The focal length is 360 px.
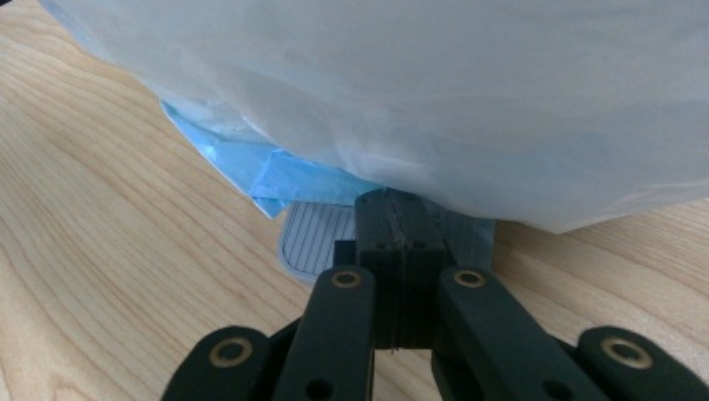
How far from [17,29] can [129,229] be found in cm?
31.1

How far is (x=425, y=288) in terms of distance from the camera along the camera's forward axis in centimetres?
7.6

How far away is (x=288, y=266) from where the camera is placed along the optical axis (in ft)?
0.409

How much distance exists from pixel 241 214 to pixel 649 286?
139 mm

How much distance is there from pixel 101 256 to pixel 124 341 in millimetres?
43

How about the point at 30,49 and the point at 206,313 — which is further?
the point at 30,49

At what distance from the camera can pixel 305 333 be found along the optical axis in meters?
0.055

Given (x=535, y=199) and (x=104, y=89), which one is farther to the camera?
(x=104, y=89)

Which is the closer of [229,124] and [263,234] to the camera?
[229,124]

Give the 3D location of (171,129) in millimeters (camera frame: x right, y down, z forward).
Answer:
(-96, -37, 191)

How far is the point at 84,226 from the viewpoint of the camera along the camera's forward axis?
0.160 meters

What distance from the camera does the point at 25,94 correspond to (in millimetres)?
245

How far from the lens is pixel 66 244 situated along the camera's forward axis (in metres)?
0.155

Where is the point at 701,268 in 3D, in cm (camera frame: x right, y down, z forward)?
(10.1, 2.0, 10.5)

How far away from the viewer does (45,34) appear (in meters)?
0.305

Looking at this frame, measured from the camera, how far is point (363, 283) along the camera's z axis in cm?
6.8

